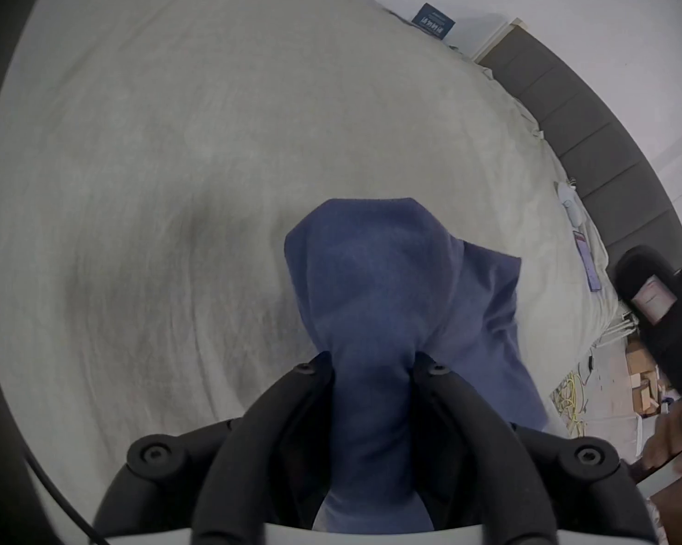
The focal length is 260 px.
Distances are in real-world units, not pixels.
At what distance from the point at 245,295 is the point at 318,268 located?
4.9 centimetres

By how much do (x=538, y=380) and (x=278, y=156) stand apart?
1.198 ft

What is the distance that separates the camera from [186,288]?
0.13m

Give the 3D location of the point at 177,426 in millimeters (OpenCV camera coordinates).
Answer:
(-81, 77, 100)

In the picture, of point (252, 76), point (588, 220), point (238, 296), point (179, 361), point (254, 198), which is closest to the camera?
point (179, 361)

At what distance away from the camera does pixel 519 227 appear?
1.065 feet

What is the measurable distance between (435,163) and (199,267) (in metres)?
0.26

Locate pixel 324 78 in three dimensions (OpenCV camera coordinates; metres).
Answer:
(-0.025, -0.211, 0.234)

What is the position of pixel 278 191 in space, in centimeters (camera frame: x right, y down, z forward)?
(-4.3, -5.4, 17.0)

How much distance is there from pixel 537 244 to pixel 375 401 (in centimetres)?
39.9

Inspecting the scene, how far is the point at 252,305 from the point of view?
0.460 ft

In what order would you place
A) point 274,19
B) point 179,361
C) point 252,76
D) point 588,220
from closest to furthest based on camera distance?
point 179,361 → point 252,76 → point 274,19 → point 588,220

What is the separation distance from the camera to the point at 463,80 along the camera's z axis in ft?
1.58

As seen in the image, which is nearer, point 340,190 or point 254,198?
point 254,198

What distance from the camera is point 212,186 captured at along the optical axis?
14.8 cm

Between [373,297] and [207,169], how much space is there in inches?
5.23

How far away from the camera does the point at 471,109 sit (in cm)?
40.7

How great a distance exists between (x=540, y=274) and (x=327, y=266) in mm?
350

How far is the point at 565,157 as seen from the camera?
0.55 metres

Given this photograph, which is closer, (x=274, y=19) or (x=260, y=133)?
(x=260, y=133)

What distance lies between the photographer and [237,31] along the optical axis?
0.661ft

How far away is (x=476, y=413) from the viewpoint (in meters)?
0.06

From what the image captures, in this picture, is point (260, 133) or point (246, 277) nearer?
point (246, 277)
